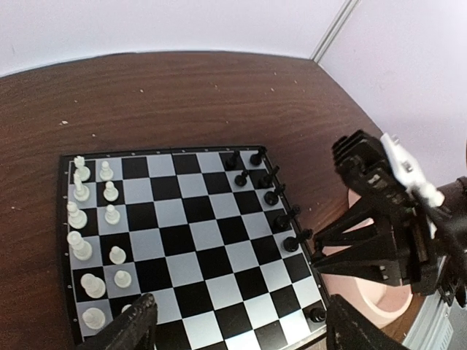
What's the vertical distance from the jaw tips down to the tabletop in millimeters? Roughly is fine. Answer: 157
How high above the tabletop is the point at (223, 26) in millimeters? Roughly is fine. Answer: 55
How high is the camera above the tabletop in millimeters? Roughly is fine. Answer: 256
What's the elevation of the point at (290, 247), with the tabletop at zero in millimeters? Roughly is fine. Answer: 25
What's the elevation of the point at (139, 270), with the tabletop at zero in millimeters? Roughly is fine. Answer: 17
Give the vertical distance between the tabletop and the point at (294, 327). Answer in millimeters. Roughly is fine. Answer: 16
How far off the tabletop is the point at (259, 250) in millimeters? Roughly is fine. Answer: 17
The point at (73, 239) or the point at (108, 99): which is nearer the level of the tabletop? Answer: point at (108, 99)
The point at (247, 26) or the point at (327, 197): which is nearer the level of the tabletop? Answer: point at (327, 197)
